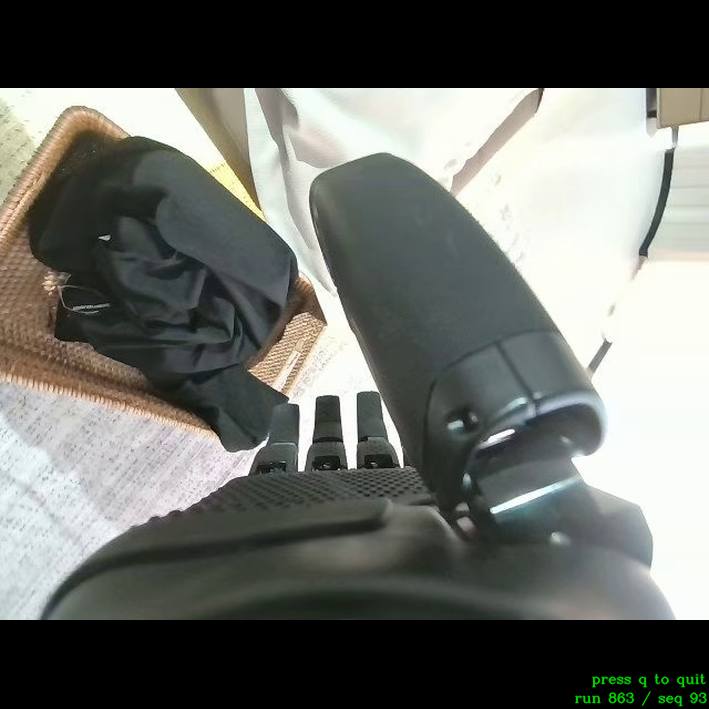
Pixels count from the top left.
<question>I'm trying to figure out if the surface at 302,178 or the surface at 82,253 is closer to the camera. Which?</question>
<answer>The surface at 82,253</answer>
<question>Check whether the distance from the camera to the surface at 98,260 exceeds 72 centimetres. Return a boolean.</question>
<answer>False</answer>
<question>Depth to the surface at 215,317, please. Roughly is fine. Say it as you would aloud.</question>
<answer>Fifty-one centimetres</answer>
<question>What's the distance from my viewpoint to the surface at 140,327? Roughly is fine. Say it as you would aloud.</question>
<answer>Forty-eight centimetres</answer>
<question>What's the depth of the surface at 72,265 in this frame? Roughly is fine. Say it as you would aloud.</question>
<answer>Forty-four centimetres</answer>
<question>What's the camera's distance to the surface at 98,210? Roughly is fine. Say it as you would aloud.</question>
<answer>Forty-two centimetres</answer>
